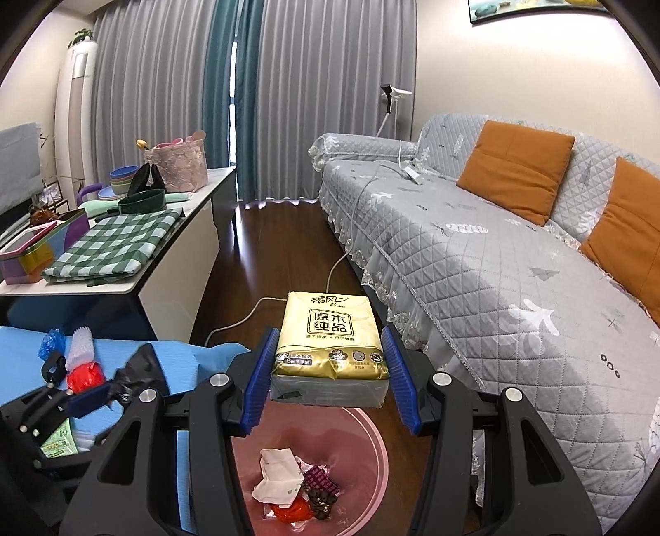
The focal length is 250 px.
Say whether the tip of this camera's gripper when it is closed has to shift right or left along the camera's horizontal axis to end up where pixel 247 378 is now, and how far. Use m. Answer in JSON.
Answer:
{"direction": "left", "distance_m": 0.029}

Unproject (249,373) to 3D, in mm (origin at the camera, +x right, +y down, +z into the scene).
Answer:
(-28, 36, 81)

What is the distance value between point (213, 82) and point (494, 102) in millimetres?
1966

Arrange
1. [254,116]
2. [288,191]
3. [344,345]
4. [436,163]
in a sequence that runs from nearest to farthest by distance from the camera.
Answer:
[344,345]
[436,163]
[254,116]
[288,191]

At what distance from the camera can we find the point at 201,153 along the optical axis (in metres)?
0.740

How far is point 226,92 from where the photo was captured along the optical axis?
1.501m

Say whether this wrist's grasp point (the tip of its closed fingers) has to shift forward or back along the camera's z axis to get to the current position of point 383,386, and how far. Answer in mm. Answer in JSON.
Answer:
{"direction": "back", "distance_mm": 29}

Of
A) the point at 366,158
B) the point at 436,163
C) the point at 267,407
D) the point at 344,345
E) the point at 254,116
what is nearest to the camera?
the point at 344,345

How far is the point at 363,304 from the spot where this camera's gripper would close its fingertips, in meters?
0.027

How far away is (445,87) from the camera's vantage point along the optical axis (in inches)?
52.63

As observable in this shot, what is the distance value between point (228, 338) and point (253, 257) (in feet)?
1.809

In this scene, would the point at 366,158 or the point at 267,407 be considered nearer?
the point at 267,407

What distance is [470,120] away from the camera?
1.072m

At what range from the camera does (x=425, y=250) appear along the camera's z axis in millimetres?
500

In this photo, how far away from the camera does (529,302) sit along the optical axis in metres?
0.285

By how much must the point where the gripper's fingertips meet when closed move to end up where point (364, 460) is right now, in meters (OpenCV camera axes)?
(0.047, 0.227, 0.147)

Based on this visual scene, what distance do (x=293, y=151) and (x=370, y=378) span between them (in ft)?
6.904

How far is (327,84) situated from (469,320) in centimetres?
208.2

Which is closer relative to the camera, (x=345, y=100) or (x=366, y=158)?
(x=366, y=158)

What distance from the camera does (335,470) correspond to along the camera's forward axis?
0.381m

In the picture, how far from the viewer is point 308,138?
73.88 inches

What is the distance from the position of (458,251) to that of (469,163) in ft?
2.622

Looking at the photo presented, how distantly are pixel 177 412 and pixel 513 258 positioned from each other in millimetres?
543

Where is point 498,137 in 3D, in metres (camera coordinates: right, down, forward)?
(0.731, -0.580, 0.808)

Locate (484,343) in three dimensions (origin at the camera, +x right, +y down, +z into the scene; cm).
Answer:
(24.0, 11.3, 33.0)

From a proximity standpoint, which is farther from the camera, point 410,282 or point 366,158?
point 366,158

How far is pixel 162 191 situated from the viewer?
558mm
